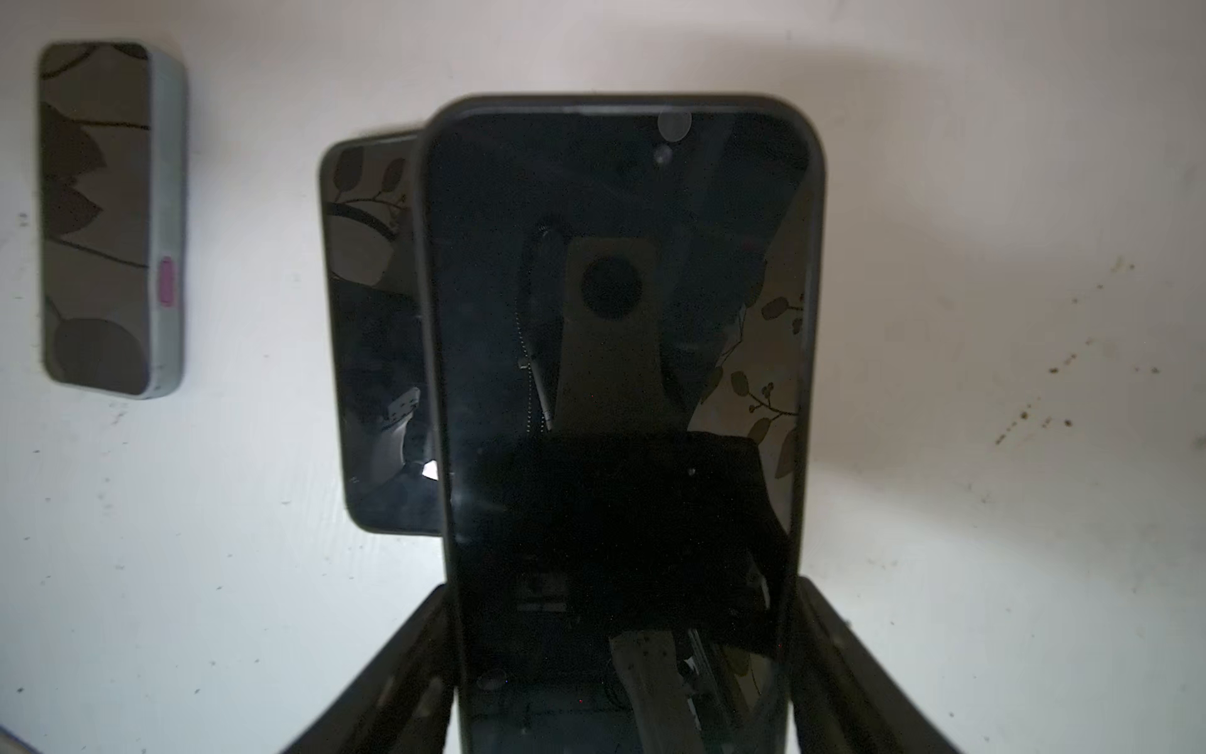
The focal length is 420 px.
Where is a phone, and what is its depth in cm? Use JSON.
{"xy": [617, 221], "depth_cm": 7.7}
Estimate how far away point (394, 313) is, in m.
0.169
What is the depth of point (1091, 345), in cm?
13.5
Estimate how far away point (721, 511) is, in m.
0.085
